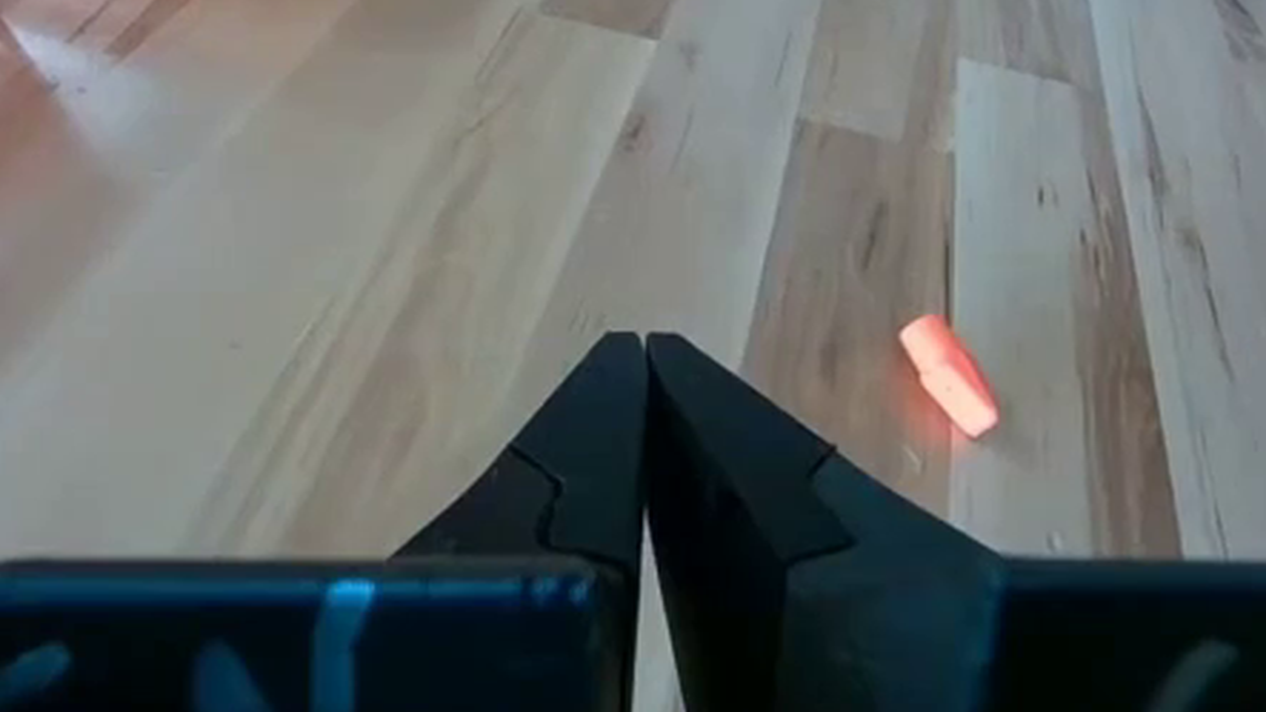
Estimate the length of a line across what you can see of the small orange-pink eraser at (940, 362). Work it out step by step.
Actual size ≈ 2.6 cm
Edges: (911, 321), (989, 430)
Size in pixels = √((989 - 911)² + (430 - 321)²) = 134 px
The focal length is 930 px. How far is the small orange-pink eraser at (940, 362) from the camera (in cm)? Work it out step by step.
Distance = focal length · actual size / size in pixels = 930 · 2.6 / 134 = 18.0 cm
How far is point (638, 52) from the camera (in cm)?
27.1
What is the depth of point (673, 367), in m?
0.094
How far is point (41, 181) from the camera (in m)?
0.216
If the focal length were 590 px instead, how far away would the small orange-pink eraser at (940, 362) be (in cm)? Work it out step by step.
Distance = focal length · actual size / size in pixels = 590 · 2.6 / 134 = 11.4 cm
